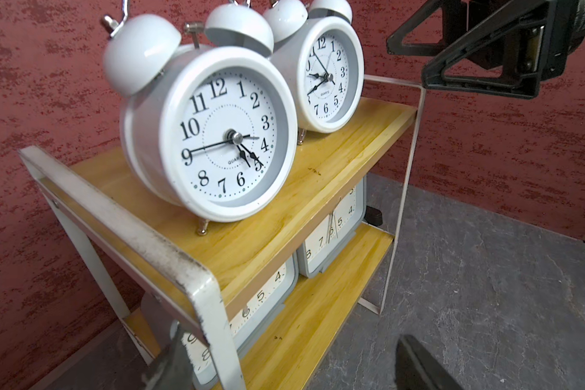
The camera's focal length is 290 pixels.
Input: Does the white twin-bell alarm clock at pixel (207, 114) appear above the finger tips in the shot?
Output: yes
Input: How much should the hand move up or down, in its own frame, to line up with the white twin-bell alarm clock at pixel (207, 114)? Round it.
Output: 5 cm up
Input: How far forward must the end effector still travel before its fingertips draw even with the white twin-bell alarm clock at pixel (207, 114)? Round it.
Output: ~8 cm
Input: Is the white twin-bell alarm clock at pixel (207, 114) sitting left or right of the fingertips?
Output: left
